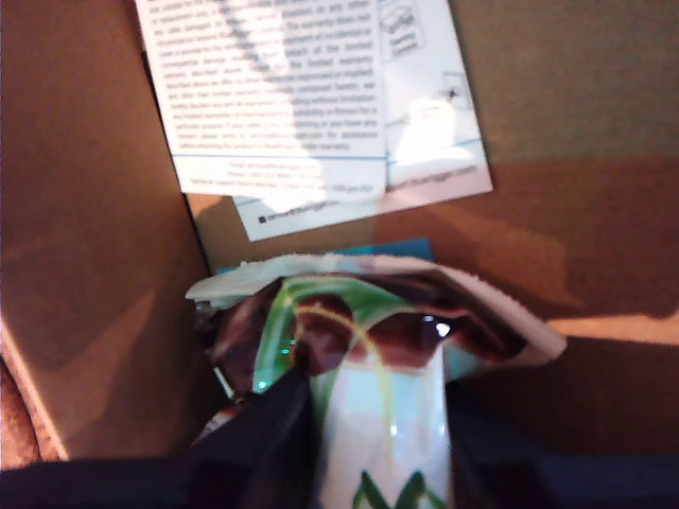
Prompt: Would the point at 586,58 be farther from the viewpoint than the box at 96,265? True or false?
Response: False

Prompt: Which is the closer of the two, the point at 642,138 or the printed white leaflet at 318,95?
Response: The point at 642,138

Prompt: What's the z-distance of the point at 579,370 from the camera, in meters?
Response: About 0.123 m

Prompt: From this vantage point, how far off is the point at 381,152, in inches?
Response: About 4.9 in

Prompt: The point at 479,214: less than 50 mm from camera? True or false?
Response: False

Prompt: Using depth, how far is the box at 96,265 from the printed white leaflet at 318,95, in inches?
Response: About 2.9 in

